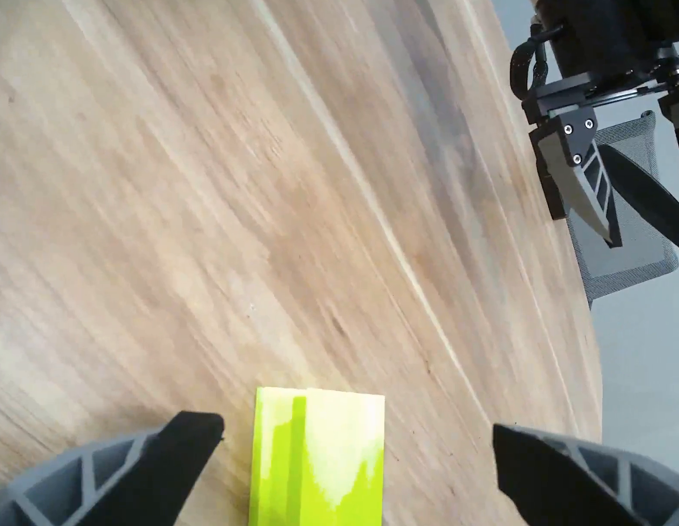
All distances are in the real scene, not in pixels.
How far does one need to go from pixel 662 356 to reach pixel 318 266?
8.855 ft

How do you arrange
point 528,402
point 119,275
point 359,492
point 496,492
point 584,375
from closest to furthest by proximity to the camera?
point 119,275
point 359,492
point 496,492
point 528,402
point 584,375

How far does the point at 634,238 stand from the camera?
1077 millimetres

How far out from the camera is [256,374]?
0.15 metres

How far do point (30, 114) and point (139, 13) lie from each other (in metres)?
0.06

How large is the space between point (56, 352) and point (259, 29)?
158mm

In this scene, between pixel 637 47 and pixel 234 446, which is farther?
pixel 637 47

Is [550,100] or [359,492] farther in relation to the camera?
[550,100]

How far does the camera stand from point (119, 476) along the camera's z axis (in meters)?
0.07

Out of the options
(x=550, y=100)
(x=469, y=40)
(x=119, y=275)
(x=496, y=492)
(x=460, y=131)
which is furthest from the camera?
(x=469, y=40)

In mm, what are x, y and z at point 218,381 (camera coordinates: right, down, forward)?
(-42, 39, 140)

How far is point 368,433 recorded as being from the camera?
0.18 metres

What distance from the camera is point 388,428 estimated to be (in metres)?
0.21

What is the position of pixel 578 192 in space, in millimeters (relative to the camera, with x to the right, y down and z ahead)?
(147, -46, 251)

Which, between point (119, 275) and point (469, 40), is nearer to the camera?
point (119, 275)

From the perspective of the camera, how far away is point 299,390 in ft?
0.54

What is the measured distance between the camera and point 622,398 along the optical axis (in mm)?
2365

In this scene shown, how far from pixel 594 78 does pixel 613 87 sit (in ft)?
0.09

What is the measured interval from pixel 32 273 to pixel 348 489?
136mm

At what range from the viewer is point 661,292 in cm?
196.7

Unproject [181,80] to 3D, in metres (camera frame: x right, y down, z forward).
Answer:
(-0.057, -0.066, 0.151)

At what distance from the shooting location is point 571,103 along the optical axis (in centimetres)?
25.1

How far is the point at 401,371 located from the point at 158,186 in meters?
0.15
